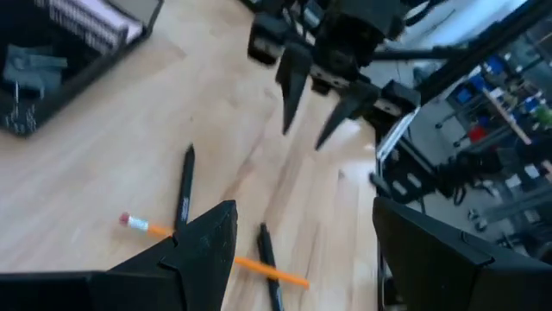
[request] Find the gripper displacement, left-right and up-down in the camera view, that aligns it with the black pen seen at 263,240.
[A] left by 1.0 inches, up by 4.4 inches
[B] right by 1.0 inches, down by 4.4 inches
[C] left by 1.0 inches, down by 4.4 inches
[D] right by 1.0 inches, up by 4.4 inches
[reply] C
[request] What is the projected distance from the fingertips to the black pen seen at 263,240 along the approach direction?
[A] 8.0 inches
[B] 3.3 inches
[C] 2.1 inches
[D] 5.1 inches
[reply] D
